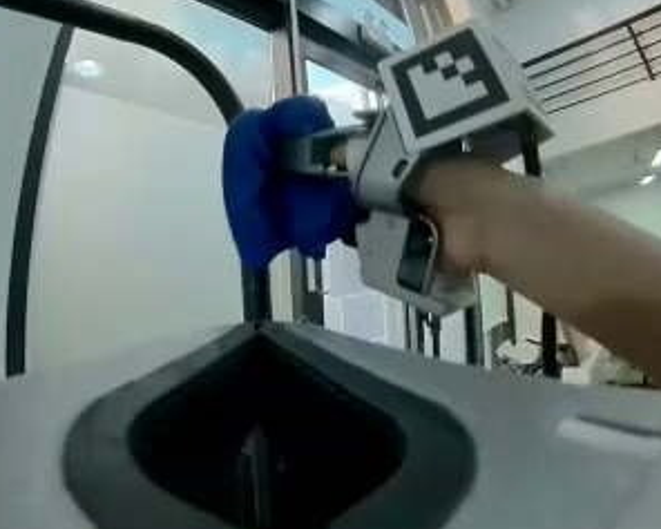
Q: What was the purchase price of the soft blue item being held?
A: The price of the soft blue item cannot be determined from the photo.
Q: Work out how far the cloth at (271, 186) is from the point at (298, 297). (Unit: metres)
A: 1.019
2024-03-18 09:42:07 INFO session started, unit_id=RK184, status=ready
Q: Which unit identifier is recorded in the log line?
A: The unit identifier recorded in the log line is RK184.
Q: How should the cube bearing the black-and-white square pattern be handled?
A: It should be handled by its edges so that the printed pattern is not smudged or scratched.
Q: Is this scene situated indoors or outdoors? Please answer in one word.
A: Indoors
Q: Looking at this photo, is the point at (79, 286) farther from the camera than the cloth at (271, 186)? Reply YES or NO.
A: YES
